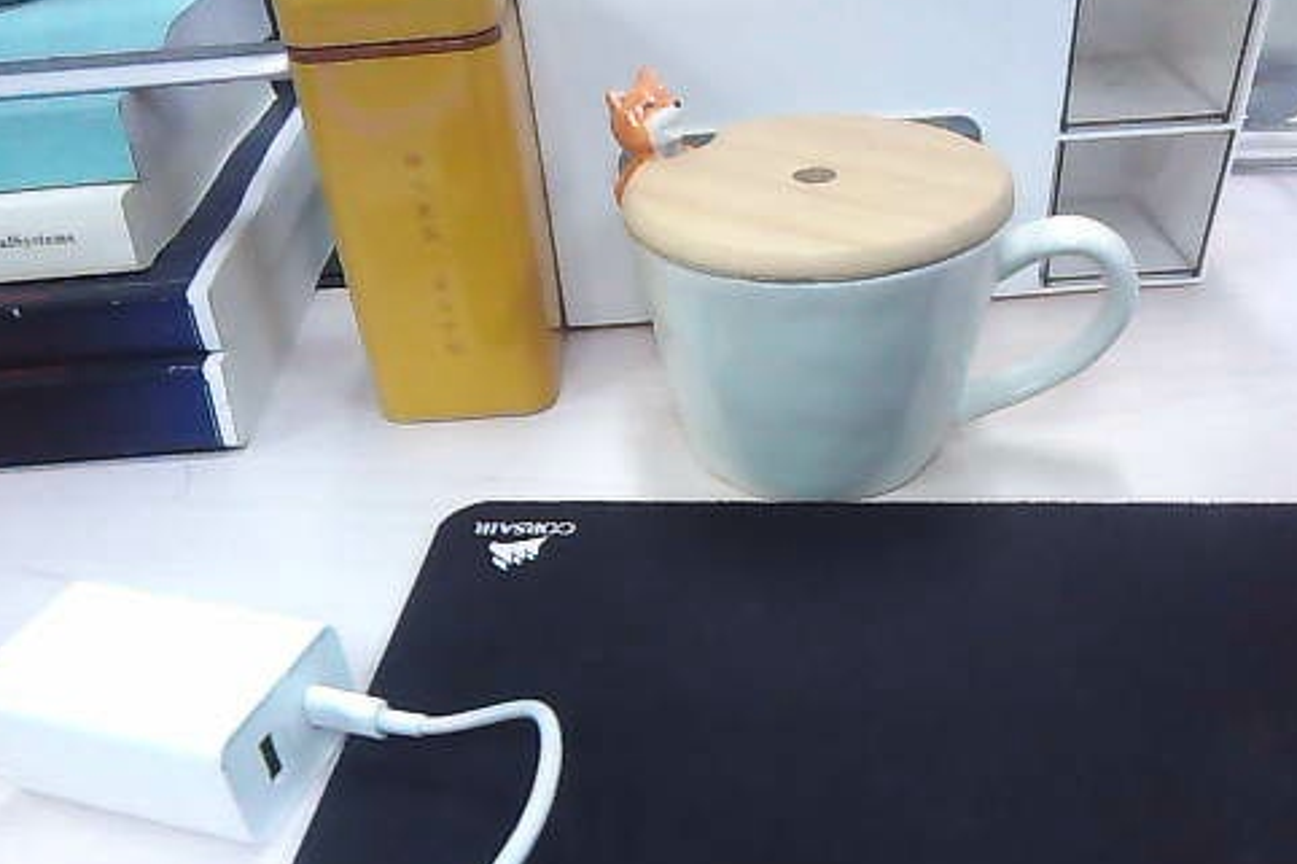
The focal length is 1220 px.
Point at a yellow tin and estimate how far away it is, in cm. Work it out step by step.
Location: (421, 189)
Endpoints: (327, 198), (532, 169)
Size in pixels = √((532 - 327)² + (198 - 169)²) = 207 px
True size ≈ 6.1 cm
Depth = focal length × true size / size in pixels = 1220 × 6.1 / 207 = 36.0 cm
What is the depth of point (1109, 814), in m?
0.255
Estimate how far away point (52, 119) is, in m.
0.379
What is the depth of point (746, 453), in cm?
35.0
